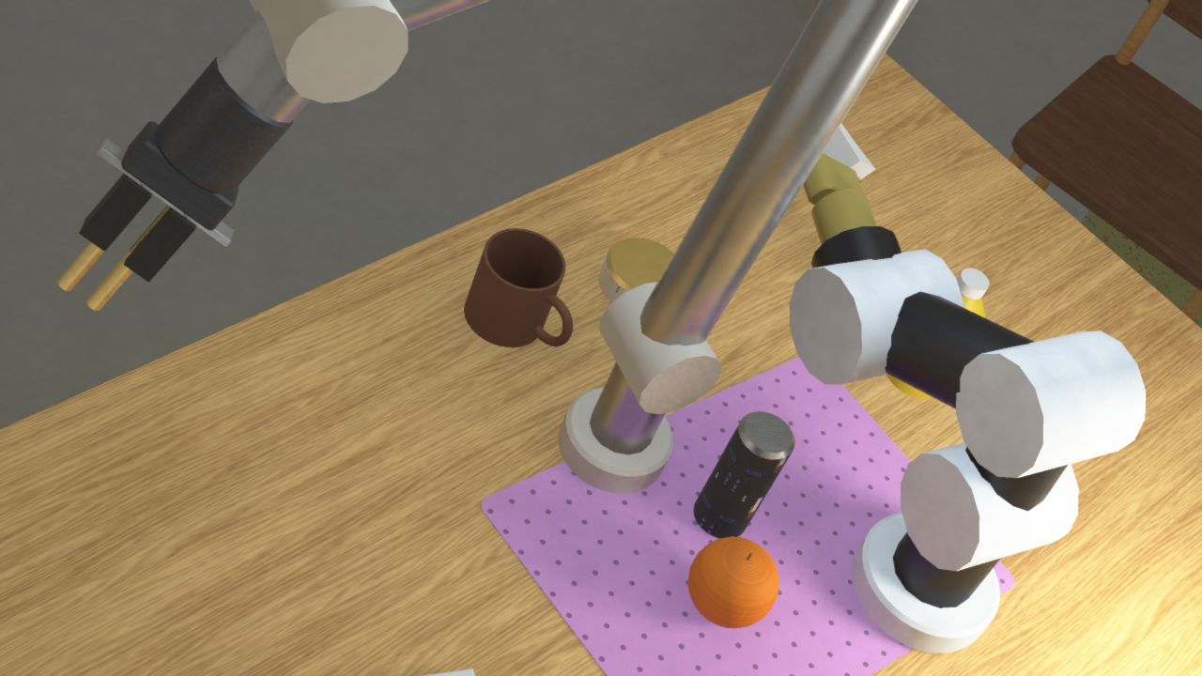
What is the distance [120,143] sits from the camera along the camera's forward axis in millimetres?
3070

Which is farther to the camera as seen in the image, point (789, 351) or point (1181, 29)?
point (1181, 29)

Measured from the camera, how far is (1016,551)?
157.0 cm

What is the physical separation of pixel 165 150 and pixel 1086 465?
109.9 cm

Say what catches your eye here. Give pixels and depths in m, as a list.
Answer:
- can (744, 474): 1.589 m

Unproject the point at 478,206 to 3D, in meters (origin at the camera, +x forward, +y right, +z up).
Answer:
(3.220, -0.220, 0.237)

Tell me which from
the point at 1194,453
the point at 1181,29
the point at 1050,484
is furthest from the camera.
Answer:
the point at 1181,29

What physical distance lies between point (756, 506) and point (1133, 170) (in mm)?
1688

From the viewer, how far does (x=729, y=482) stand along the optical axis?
5.268ft

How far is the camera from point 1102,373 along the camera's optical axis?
1459 millimetres

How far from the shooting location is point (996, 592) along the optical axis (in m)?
1.670

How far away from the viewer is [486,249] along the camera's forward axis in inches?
67.07

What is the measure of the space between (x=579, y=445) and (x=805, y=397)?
0.937 feet

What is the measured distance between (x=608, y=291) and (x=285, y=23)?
775 millimetres

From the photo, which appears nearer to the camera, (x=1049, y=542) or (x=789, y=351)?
(x=1049, y=542)

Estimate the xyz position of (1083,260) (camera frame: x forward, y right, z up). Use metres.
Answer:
(2.089, 0.561, 0.090)

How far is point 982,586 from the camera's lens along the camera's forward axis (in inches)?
65.77

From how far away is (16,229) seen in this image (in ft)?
9.456
